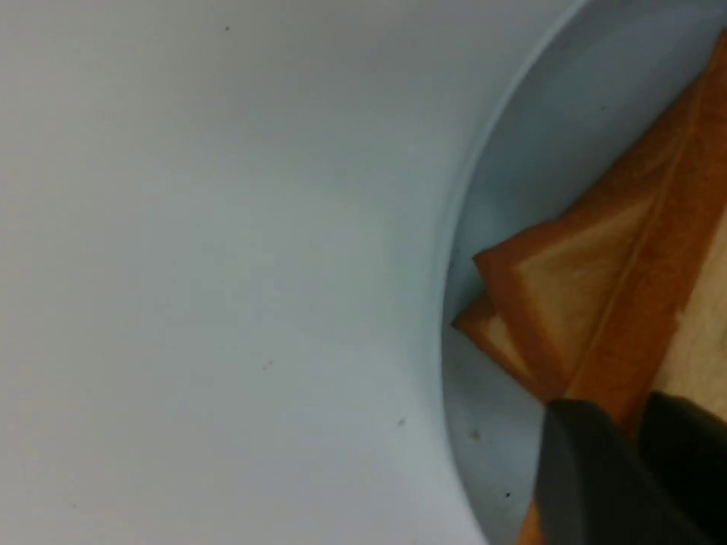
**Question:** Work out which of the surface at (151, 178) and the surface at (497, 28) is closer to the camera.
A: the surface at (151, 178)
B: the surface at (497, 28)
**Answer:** A: the surface at (151, 178)

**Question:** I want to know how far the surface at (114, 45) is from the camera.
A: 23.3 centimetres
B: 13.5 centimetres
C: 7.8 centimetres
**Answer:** B: 13.5 centimetres

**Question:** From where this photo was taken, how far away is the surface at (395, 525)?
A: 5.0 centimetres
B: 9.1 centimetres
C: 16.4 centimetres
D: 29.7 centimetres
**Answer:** C: 16.4 centimetres

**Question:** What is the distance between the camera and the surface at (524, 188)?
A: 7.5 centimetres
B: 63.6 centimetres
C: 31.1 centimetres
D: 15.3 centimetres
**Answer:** D: 15.3 centimetres

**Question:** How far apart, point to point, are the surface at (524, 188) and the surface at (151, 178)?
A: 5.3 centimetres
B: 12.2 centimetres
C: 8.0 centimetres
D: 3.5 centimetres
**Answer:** C: 8.0 centimetres

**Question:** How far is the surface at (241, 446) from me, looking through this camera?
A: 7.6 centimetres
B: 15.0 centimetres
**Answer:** B: 15.0 centimetres

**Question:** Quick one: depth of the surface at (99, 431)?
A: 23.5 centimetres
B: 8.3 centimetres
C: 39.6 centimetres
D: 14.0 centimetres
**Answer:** D: 14.0 centimetres

